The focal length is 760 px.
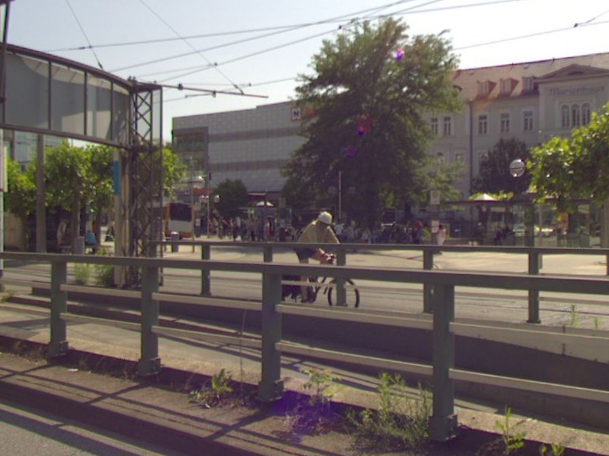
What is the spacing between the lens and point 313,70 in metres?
53.1

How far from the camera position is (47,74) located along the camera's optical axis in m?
11.7

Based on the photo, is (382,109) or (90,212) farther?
(382,109)

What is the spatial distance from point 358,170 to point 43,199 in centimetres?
2255

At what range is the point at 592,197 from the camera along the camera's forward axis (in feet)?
75.4

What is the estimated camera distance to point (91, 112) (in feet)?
43.0

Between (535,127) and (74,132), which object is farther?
(535,127)

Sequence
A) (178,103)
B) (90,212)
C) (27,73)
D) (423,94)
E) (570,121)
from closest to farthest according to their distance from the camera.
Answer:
(27,73) < (178,103) < (90,212) < (423,94) < (570,121)

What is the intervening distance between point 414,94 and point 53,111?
126ft

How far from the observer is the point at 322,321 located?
12718 millimetres

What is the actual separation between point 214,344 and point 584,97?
67.5 meters

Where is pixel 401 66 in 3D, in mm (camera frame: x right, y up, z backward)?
(6719, 10860, -52363)

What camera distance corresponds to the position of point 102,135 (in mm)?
13367

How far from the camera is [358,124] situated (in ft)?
163

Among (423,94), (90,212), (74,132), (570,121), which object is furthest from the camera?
(570,121)

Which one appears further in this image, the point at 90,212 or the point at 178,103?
the point at 90,212

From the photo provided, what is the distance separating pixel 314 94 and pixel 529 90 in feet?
107

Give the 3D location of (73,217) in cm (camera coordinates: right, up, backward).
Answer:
(-1007, 47, -3334)

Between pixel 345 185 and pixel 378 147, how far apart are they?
10.7 ft

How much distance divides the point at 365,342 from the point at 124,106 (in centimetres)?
683

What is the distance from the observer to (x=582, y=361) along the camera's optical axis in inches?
333

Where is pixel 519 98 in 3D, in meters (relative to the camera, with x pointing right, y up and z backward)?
(21.72, 12.70, -76.23)

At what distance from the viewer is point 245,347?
11.9 metres
